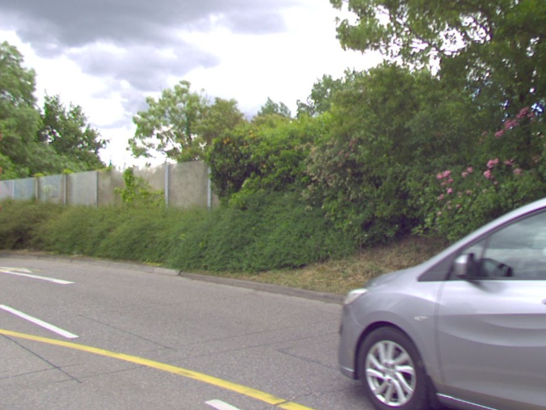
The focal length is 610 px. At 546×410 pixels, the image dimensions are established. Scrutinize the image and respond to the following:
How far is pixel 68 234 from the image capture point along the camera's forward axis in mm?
17894

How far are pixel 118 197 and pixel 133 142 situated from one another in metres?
1.72

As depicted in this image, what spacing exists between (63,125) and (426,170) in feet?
162

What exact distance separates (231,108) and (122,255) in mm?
4757

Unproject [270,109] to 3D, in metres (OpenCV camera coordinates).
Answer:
(-0.11, -6.16, 40.29)

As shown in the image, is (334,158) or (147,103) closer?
(334,158)

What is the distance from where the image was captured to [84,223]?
17.8 m

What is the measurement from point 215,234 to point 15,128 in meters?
36.7

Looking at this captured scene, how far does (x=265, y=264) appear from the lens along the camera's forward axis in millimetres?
11614

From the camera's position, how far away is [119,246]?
15633 millimetres

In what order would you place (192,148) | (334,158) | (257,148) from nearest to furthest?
(334,158) < (257,148) < (192,148)

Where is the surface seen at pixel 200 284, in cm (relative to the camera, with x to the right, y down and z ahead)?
(-143, 154, 1226)

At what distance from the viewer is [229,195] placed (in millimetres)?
14389

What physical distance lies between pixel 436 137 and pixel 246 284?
4340mm

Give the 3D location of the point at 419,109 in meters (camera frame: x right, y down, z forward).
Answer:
(2.61, -1.65, 10.68)

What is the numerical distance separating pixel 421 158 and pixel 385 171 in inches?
35.5

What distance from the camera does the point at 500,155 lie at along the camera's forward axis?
9.29 metres

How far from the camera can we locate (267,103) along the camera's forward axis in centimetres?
4044

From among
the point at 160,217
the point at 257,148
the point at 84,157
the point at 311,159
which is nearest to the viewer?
the point at 311,159

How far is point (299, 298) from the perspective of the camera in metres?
9.78

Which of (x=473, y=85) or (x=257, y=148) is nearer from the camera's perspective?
(x=473, y=85)

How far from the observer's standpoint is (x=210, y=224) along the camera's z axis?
13.1m

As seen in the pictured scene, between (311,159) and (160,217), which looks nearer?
(311,159)
